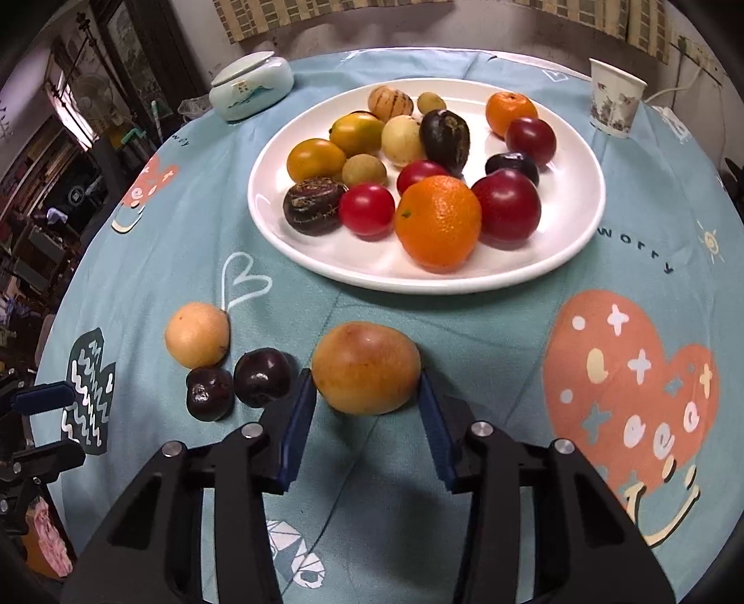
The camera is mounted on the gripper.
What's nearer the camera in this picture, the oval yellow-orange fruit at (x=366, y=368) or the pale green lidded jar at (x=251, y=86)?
the oval yellow-orange fruit
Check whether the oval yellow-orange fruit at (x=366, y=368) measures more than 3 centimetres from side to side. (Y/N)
Y.
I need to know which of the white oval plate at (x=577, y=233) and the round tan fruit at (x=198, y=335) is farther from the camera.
The round tan fruit, I'd say.
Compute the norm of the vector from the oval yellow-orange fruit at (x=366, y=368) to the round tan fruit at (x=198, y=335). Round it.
About 10 centimetres, straight-line.
